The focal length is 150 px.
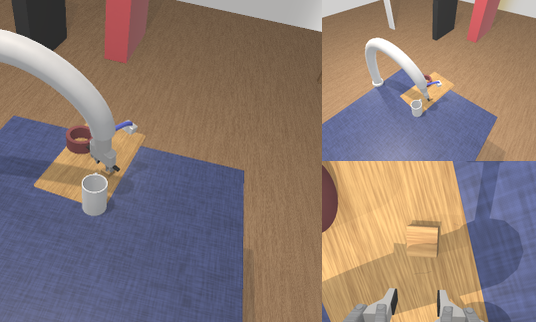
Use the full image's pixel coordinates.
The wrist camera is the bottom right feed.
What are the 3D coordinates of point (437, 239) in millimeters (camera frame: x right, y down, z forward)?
(9, -2, 164)

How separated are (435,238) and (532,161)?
4.68 inches

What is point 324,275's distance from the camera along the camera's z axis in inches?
8.88

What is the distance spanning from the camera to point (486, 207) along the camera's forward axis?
16.4cm

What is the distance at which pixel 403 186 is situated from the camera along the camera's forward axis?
175mm

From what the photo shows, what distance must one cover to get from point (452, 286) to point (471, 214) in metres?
0.091

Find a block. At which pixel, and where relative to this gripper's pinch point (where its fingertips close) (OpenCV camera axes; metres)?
(422, 240), offset (0.003, -0.047, 0.035)

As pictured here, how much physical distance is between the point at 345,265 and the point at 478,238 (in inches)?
7.10

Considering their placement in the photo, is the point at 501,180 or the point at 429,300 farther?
the point at 429,300

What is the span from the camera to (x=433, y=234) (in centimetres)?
16.4

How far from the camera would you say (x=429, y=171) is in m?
0.166

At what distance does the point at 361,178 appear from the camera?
0.595 feet

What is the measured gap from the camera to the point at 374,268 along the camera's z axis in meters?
0.207

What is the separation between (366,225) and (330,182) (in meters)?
0.064

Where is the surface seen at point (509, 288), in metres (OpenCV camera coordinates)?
(0.094, 0.055, 0.180)

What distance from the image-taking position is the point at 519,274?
0.573ft

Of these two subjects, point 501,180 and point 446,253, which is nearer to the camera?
point 501,180
